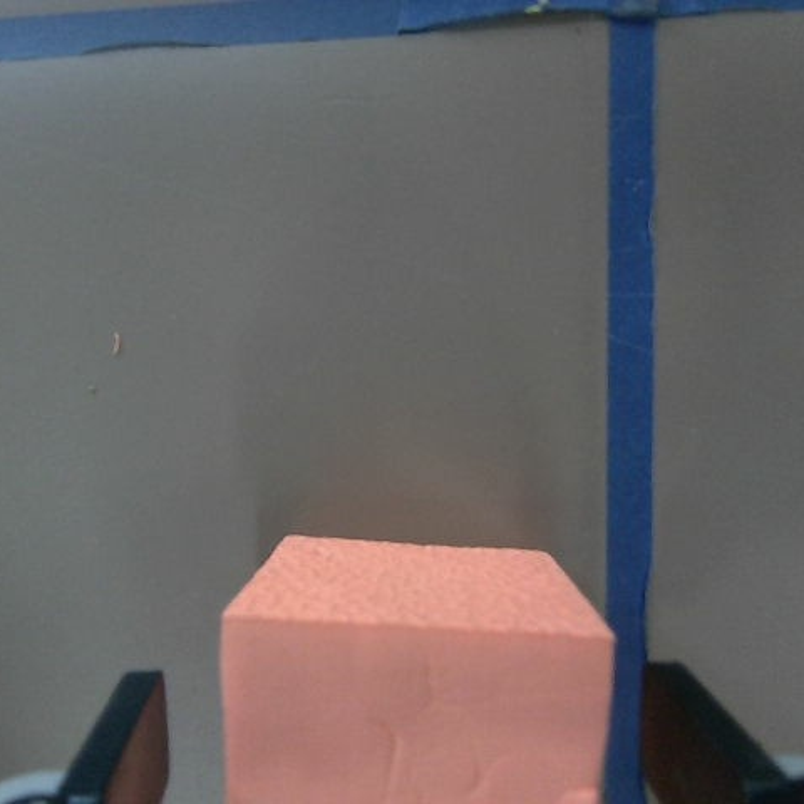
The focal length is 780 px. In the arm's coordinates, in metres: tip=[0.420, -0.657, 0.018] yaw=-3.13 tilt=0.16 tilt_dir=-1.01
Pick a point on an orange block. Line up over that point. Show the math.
Orange block: pixel (397, 674)
Spot straight below the gripper: (398, 684)
Gap right in the picture ≈ 0.001 m
Gap up in the picture ≈ 0.015 m
Picture right, in the arm's axes = (cos(yaw), sin(yaw)) = (cos(-3.13), sin(-3.13)) = (-1.000, -0.012)
Picture up, in the arm's axes = (-sin(yaw), cos(yaw)) = (0.012, -1.000)
Move = gap right × picture right + gap up × picture up = 0.001 × (-1.000, -0.012) + 0.015 × (0.012, -1.000) = (-0.001, -0.015) m
New position = tip + move = (0.420, -0.657) + (-0.001, -0.015) = (0.419, -0.672) m
Distance to move = √((-0.001)² + (-0.015)²) = 0.015 m
Lined up to begin with (within 0.02 m)? 0.015 < 0.02, so yes
